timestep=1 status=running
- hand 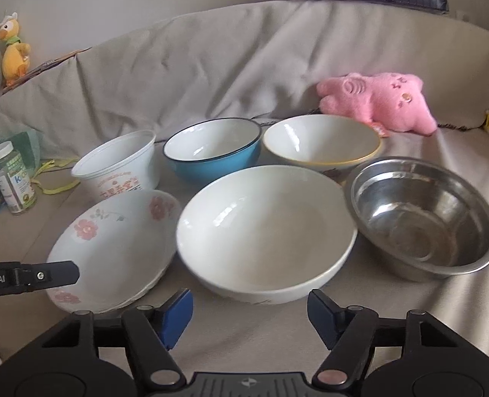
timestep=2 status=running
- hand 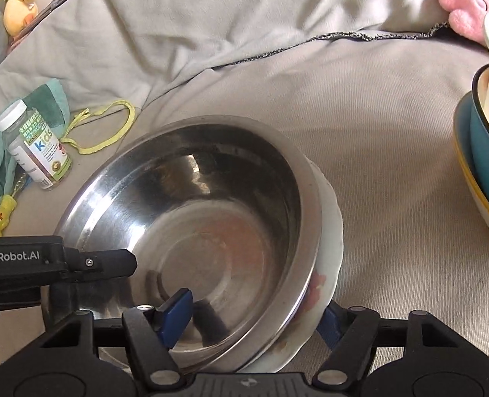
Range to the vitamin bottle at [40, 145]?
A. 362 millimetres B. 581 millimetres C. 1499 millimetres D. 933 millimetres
A.
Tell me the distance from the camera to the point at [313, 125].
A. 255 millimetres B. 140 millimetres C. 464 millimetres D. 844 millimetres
A.
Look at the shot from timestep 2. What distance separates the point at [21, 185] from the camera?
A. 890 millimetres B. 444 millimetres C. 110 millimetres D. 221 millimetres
B.
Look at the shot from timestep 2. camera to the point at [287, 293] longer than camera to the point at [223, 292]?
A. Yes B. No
B.
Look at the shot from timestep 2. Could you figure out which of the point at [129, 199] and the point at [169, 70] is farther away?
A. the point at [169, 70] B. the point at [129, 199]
A.
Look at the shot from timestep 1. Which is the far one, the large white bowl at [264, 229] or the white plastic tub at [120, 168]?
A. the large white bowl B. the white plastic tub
B.
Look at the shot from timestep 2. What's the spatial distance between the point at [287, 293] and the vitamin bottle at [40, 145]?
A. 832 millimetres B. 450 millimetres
B.
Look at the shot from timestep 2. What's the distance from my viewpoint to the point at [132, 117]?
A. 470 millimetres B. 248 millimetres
A.
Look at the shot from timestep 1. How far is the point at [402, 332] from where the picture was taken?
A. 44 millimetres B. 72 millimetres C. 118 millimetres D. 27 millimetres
B.
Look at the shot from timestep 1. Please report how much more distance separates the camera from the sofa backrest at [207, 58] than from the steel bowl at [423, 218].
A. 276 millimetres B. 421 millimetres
A.
